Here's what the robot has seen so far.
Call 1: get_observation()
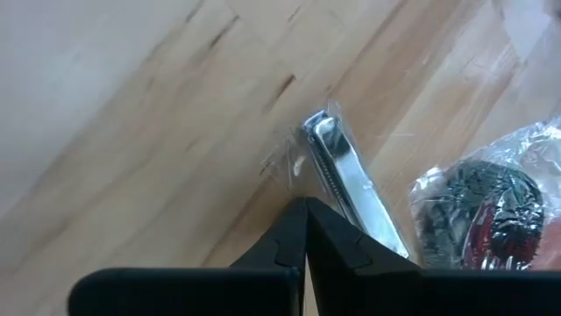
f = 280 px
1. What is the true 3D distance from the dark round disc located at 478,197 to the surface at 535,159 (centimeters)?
approx. 5.0 cm
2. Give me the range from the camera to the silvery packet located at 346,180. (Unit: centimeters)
approx. 10.2 cm
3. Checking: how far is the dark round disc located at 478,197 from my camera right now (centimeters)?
approx. 13.4 cm
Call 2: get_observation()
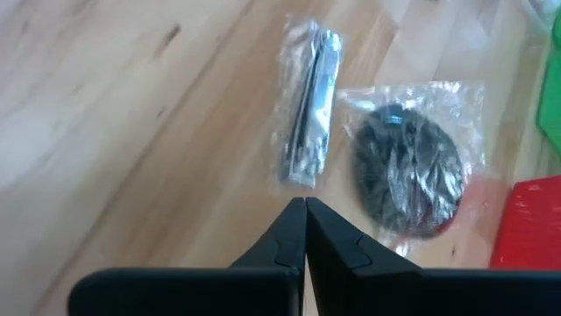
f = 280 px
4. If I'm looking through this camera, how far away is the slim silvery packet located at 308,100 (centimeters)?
approx. 13.9 cm
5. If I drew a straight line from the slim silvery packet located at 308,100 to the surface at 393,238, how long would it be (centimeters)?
approx. 9.4 cm
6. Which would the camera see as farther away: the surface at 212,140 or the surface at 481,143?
the surface at 481,143
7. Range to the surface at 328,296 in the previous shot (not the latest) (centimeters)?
approx. 7.3 cm
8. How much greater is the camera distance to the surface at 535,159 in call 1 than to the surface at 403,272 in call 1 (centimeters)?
approx. 11.2 cm
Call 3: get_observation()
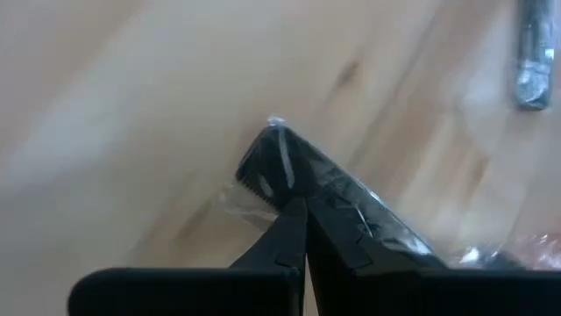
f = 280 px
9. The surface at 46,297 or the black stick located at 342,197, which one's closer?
the surface at 46,297
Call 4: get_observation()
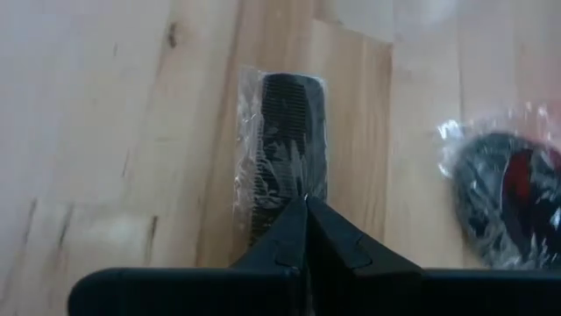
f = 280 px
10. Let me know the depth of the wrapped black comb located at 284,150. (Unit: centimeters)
approx. 10.6 cm
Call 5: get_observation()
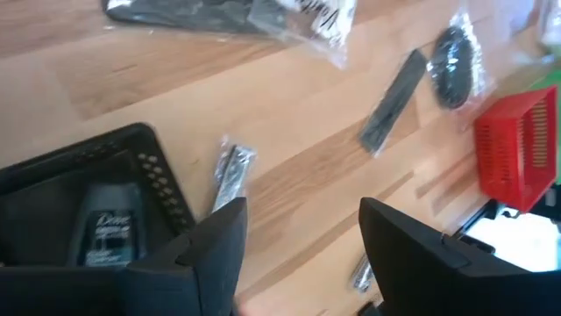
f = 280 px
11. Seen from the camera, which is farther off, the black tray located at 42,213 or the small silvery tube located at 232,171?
the small silvery tube
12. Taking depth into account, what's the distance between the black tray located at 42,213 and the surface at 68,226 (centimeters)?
approx. 1.5 cm
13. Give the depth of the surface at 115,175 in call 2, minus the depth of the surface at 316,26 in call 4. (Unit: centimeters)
-2.0 cm
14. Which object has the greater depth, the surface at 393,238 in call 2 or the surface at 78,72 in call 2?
the surface at 393,238 in call 2
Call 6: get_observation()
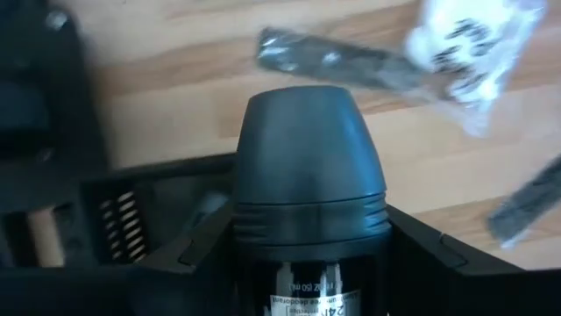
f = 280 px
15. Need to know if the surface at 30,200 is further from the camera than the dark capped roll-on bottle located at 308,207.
yep
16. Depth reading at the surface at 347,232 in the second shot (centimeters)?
approx. 7.5 cm
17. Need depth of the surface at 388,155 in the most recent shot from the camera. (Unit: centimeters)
approx. 22.9 cm
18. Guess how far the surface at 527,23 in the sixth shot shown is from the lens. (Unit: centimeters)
approx. 21.0 cm
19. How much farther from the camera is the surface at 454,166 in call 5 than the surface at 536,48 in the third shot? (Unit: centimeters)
21.9 cm
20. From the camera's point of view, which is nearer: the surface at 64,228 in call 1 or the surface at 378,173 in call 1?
the surface at 64,228 in call 1
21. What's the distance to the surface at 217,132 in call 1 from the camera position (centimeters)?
approx. 8.4 cm
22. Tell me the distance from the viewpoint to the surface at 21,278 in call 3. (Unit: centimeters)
approx. 7.6 cm
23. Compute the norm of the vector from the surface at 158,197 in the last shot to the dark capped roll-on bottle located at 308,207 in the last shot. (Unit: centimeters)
approx. 17.8 cm
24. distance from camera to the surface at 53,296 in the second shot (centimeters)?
approx. 8.6 cm
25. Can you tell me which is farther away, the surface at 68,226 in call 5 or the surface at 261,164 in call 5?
the surface at 261,164 in call 5
